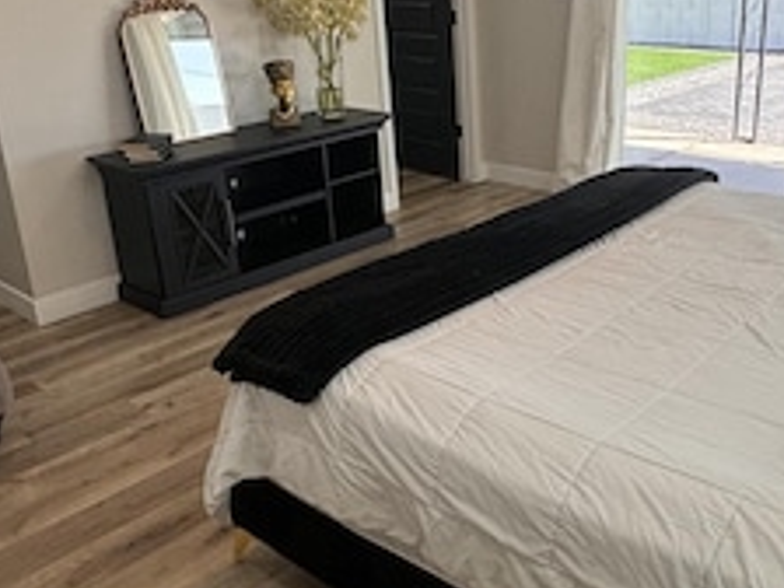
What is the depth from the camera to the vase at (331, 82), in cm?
455.1
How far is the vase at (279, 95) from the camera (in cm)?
435.5
